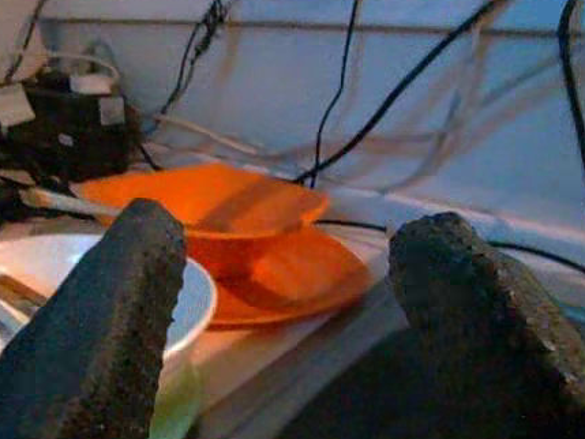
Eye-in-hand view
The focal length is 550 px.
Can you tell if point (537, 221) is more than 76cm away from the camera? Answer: No.
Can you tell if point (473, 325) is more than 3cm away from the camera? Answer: Yes.
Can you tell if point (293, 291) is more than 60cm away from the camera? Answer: No.
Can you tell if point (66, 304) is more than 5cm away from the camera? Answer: Yes.
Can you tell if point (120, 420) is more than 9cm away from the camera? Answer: No.
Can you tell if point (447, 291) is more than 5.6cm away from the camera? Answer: Yes.
